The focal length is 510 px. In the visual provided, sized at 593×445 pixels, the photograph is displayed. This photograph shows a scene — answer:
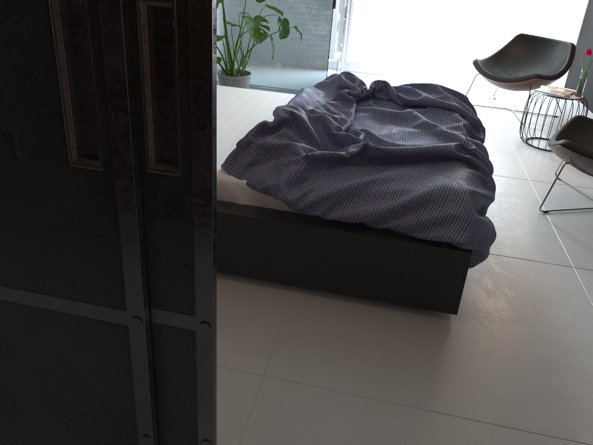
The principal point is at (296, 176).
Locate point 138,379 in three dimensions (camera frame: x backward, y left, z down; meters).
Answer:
(-1.03, 0.32, 0.41)

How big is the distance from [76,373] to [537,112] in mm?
5032

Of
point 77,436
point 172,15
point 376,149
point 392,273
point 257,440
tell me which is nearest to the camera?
point 172,15

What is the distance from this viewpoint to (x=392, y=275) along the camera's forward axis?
2069 mm

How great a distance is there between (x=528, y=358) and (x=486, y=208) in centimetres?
63

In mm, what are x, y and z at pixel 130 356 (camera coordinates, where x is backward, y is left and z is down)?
(-1011, 329, 355)

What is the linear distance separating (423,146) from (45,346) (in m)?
1.68

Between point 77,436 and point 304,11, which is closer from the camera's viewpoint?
point 77,436

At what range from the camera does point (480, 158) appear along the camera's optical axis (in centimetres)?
244

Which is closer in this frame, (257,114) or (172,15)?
(172,15)

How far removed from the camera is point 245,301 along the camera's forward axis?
2.13 m

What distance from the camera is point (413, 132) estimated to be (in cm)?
258

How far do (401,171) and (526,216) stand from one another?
1251mm

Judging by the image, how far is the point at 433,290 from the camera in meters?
2.06

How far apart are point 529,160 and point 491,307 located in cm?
199

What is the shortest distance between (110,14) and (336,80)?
250 cm

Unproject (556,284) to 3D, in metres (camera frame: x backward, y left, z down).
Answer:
(-2.39, -1.21, 0.50)

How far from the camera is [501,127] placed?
178 inches

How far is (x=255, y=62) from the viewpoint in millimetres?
5139

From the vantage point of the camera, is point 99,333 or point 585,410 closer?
point 99,333

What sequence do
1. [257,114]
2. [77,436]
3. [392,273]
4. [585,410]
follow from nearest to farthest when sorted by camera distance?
[77,436] < [585,410] < [392,273] < [257,114]

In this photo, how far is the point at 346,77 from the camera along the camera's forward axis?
3138mm

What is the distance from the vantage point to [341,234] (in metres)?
2.04
